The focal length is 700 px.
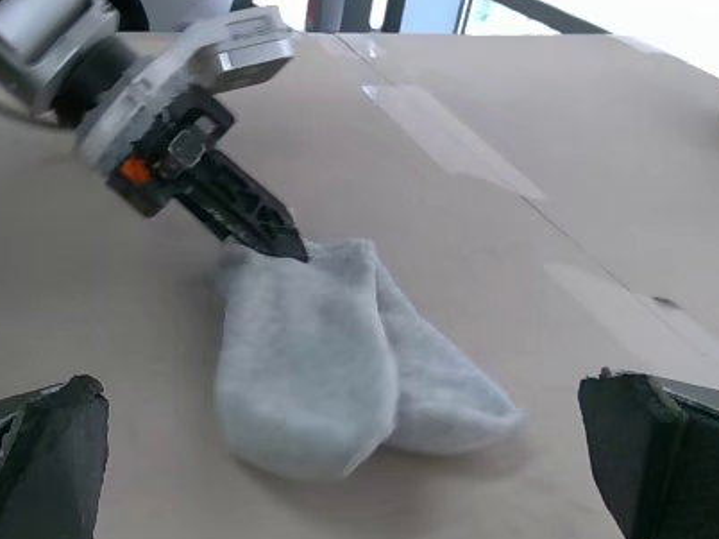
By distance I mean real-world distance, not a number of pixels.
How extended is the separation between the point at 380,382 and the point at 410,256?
0.145 metres

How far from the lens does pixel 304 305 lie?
0.297 m

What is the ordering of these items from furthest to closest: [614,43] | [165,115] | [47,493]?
1. [614,43]
2. [165,115]
3. [47,493]

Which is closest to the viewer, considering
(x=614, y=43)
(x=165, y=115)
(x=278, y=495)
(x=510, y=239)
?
(x=278, y=495)

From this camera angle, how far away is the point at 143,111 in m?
0.308

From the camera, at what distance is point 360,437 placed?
0.237 m

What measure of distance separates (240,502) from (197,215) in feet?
0.514

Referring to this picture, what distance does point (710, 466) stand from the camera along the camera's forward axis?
0.080m

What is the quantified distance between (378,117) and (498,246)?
19.0cm

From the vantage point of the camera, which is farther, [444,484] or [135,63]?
[135,63]

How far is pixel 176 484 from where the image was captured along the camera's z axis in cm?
23.2

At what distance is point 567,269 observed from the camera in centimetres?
40.8

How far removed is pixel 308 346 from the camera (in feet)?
0.906

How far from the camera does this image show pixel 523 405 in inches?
11.72

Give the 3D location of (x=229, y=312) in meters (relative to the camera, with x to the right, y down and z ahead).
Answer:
(-0.056, 0.019, 0.297)

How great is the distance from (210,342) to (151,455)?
6.8 centimetres

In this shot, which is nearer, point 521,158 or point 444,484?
point 444,484

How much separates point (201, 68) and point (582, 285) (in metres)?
0.231

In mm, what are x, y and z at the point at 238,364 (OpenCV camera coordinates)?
(-47, 37, 267)

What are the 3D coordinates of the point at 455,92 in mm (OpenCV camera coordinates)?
(82, -155, 639)

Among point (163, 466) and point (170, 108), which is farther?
point (170, 108)

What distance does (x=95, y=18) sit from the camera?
0.317 m

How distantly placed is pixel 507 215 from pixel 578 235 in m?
0.044
